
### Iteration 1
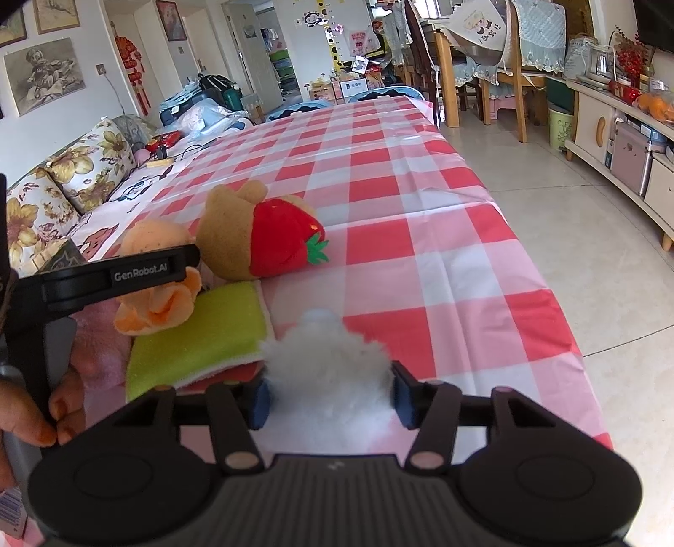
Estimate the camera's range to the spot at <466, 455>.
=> 12.1cm
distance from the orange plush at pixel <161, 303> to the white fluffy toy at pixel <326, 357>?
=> 11.9cm
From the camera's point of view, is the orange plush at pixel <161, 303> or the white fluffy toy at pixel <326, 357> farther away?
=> the orange plush

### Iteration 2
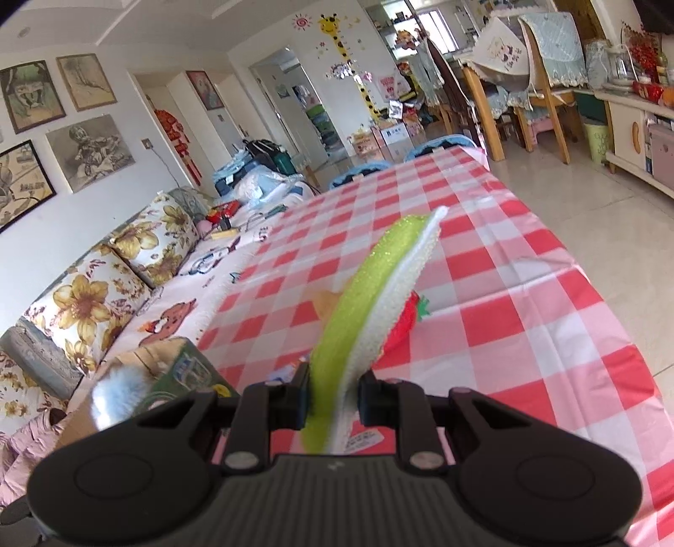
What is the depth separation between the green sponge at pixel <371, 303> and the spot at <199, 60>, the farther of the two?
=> 242.8cm
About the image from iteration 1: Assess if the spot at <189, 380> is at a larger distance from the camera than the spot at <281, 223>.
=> no
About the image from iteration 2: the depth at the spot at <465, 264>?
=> 35.8cm

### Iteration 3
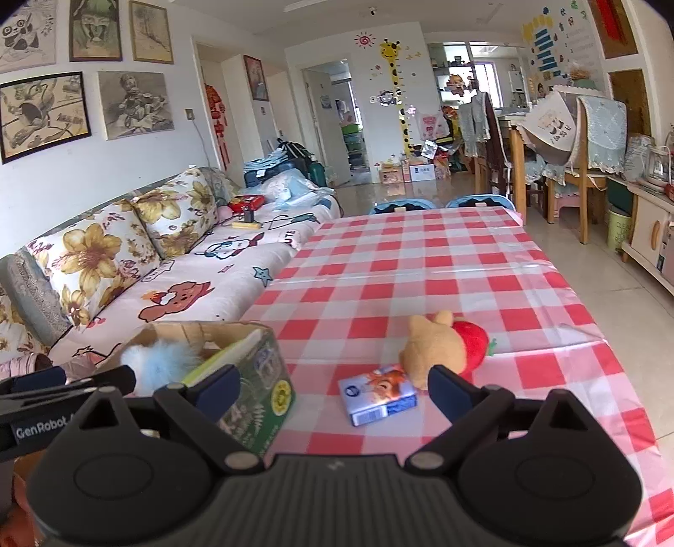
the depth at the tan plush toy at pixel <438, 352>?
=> 28.1cm
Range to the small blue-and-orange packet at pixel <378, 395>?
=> 29.9cm
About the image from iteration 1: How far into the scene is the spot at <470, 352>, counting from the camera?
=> 16.6cm
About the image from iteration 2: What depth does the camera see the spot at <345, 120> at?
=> 374.2cm

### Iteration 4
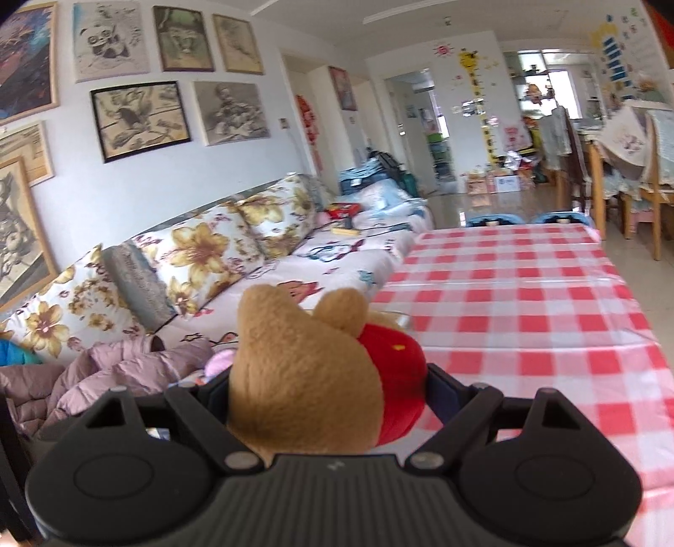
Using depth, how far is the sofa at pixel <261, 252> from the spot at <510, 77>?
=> 402.0cm
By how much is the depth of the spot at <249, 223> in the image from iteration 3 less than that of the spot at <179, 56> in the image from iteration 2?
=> 70.9cm
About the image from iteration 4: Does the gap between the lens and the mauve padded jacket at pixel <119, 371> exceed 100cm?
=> no
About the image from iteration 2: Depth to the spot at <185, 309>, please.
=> 102.1cm
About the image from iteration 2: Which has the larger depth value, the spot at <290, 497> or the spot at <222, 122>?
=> the spot at <222, 122>
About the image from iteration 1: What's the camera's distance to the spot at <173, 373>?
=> 18.1cm
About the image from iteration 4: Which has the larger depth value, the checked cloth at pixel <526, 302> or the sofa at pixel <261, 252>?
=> the sofa
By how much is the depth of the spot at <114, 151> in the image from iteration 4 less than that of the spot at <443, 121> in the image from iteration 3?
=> 238.0cm
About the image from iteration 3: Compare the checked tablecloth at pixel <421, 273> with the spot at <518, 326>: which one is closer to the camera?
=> the spot at <518, 326>
